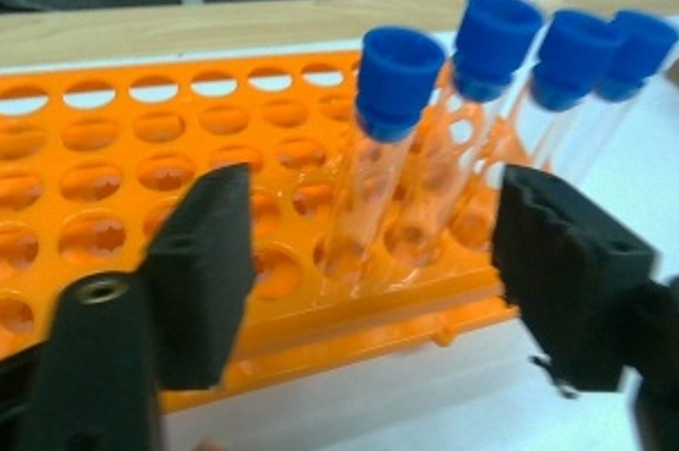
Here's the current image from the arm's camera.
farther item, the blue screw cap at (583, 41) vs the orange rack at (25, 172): the orange rack
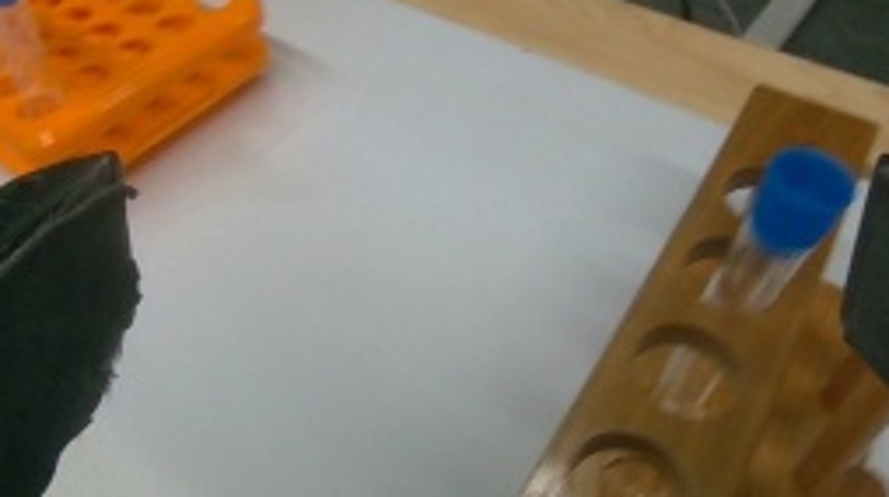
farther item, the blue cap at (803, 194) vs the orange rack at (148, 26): the orange rack
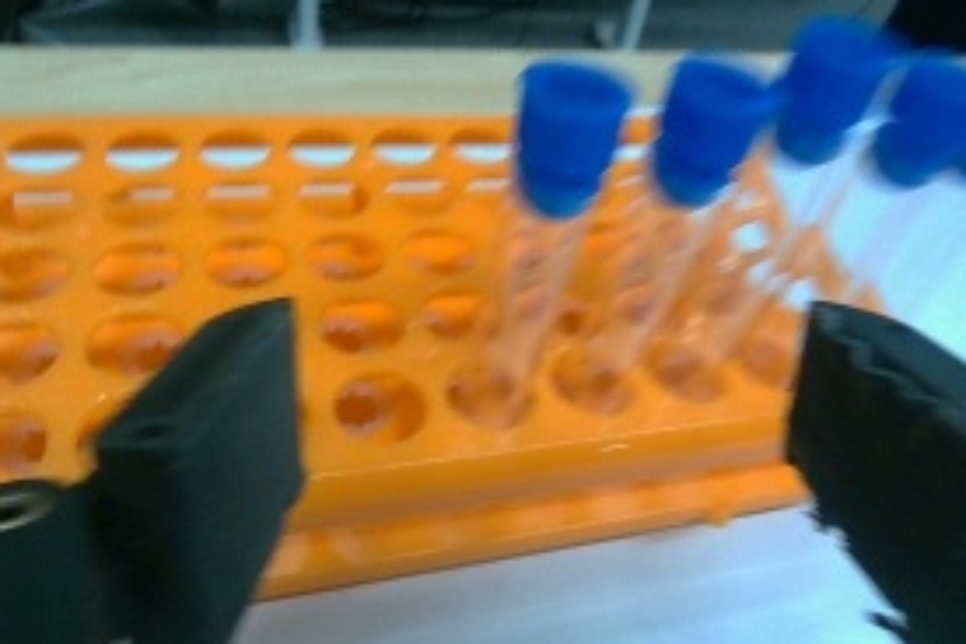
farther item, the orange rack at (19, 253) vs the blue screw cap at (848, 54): the orange rack
